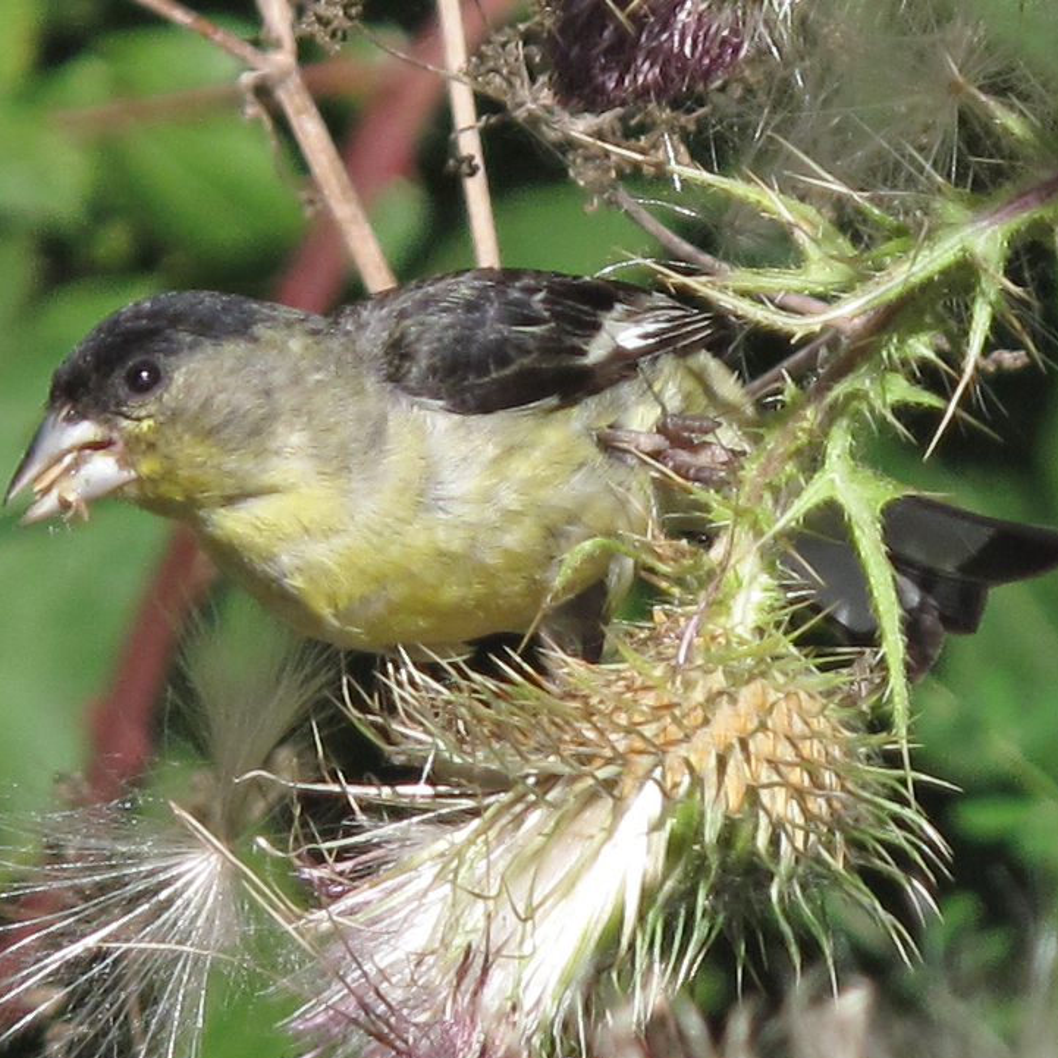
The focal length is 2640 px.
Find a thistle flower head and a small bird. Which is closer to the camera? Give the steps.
Thistle flower head: pixel (586, 856), depth ≈ 22.3 cm
Small bird: pixel (411, 449), depth ≈ 27.9 cm
Compare the depths: 22.3 < 27.9
Closer to the camera: thistle flower head
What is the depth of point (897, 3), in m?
0.227
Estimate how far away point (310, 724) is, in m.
0.265
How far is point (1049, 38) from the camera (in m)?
0.215
